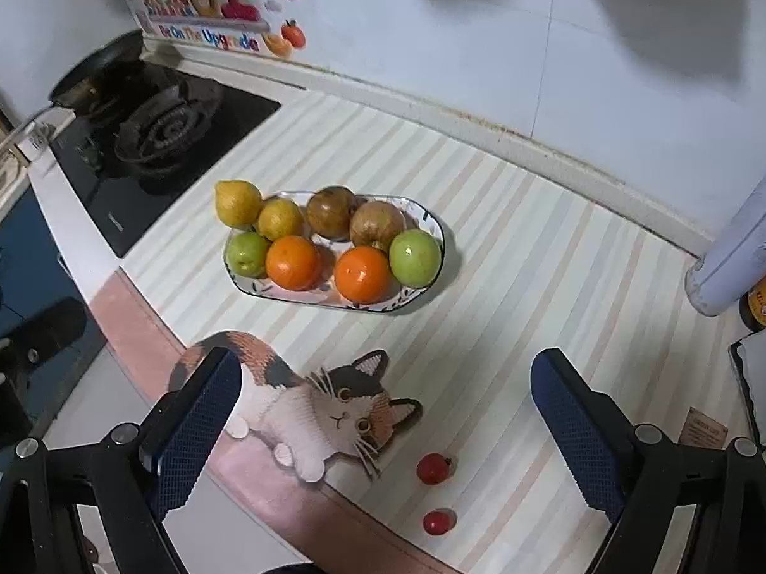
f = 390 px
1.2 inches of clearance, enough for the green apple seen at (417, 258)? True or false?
False.
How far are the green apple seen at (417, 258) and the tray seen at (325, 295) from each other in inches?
Roughly 4.8 inches.
